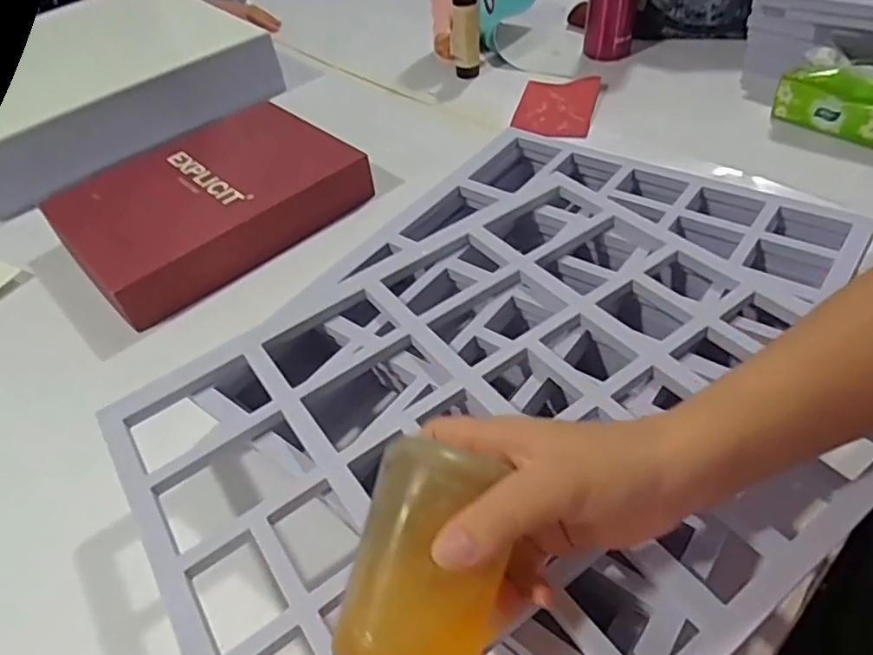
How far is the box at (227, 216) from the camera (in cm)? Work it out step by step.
Edge pixels: (92, 283), (346, 142)
Actual size ~ 32.4 cm
Size in the image = sqrt((346 - 92)**2 + (283 - 142)**2) = 291 px
Focal length ~ 610 px
Distance from the camera = focal length * actual size / size in the image = 610 * 32.4 / 291 = 67.9 cm
